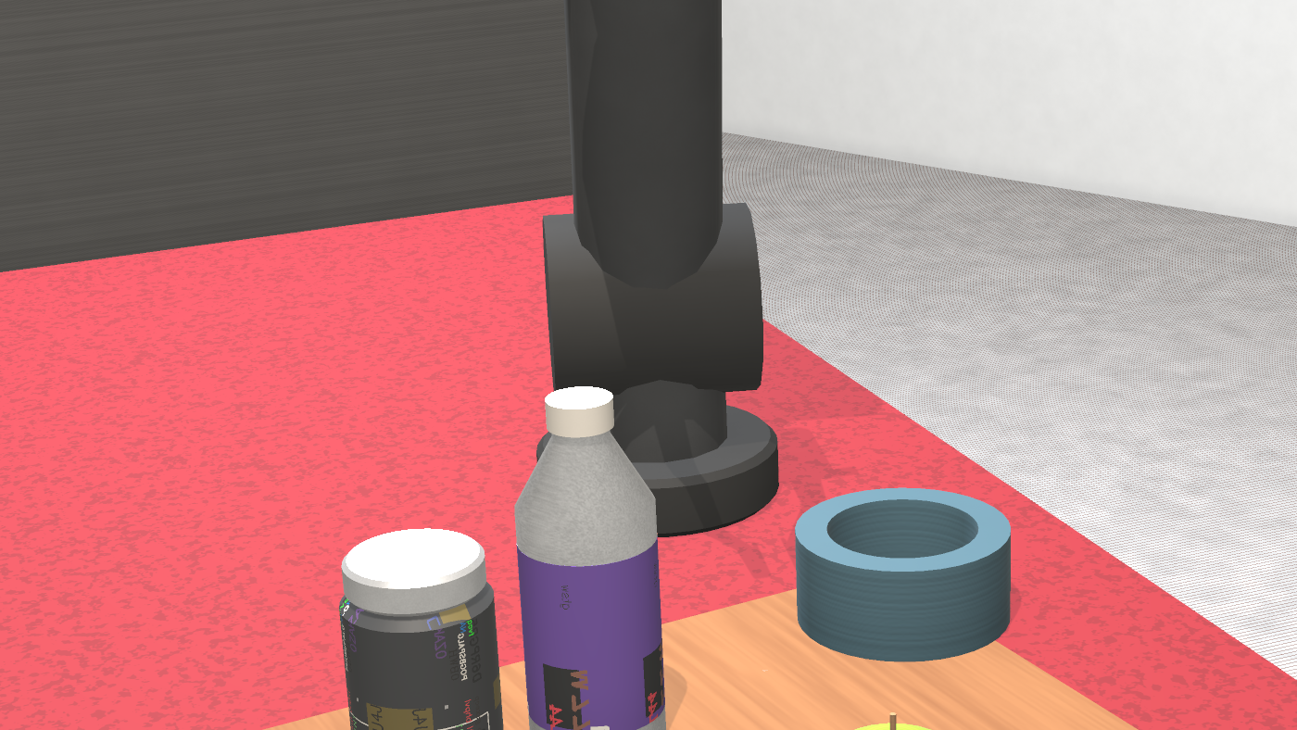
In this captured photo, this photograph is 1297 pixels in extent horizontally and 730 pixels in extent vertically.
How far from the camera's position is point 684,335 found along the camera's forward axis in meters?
1.249

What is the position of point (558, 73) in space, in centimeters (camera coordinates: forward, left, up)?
(197.4, 7.8, 25.3)

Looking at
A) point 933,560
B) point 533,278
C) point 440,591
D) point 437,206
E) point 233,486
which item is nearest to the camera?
point 440,591

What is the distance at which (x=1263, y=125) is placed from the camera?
4573 mm

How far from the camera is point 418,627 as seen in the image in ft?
2.971

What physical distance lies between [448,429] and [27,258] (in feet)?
1.871

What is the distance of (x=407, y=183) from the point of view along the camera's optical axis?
6.413 ft

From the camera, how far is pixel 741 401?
4.852 feet

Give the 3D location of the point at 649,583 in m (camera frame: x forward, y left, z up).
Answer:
(1.012, -0.001, -0.097)

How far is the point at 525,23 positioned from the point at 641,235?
2.515ft

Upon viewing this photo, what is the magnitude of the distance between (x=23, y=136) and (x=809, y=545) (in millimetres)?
951

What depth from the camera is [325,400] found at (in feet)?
4.978

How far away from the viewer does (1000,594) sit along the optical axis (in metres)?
1.124

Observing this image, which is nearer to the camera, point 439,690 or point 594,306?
point 439,690

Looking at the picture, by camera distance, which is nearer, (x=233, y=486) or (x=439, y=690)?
(x=439, y=690)

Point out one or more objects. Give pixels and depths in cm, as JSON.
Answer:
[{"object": "bottle", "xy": [589, 577], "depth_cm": 99.3}]

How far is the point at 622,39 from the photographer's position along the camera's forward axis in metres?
1.160

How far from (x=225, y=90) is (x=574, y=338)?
0.735m
